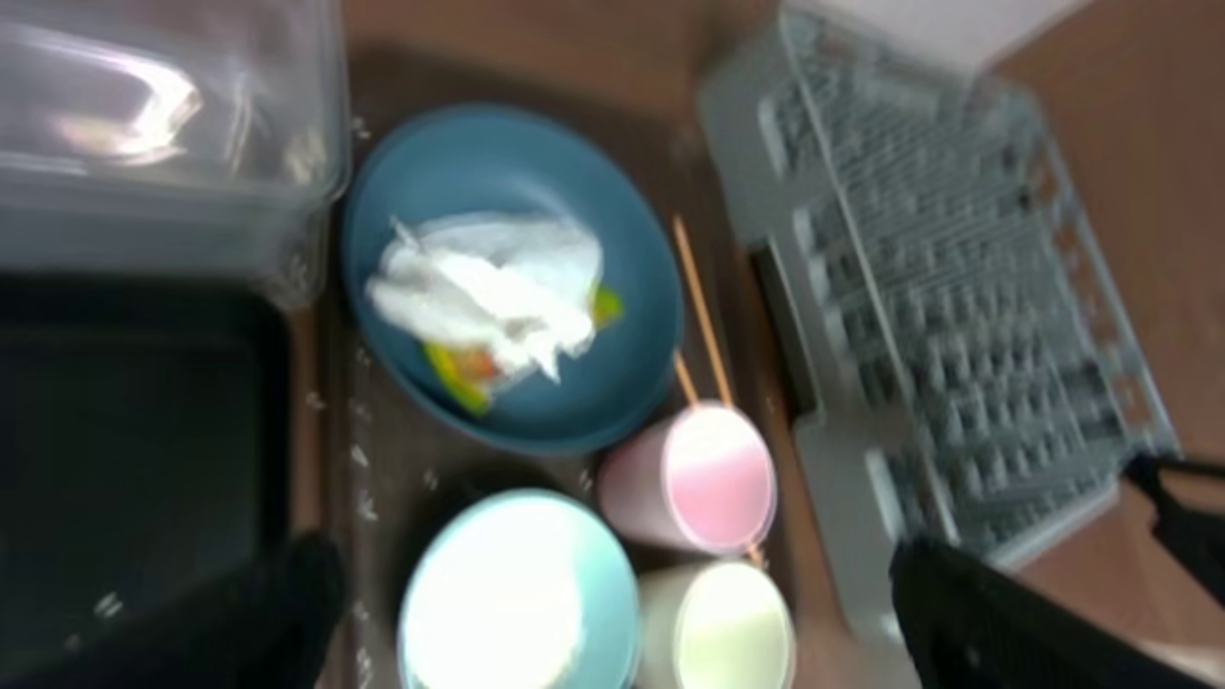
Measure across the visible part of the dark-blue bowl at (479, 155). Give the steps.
Physical size ≈ 20.0 cm
Edge pixels: (379, 146), (648, 416)
Apparent size = √((648 − 379)² + (416 − 146)²) = 381 px
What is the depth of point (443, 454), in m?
0.335
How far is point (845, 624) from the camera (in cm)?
46.4
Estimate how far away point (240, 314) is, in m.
0.279
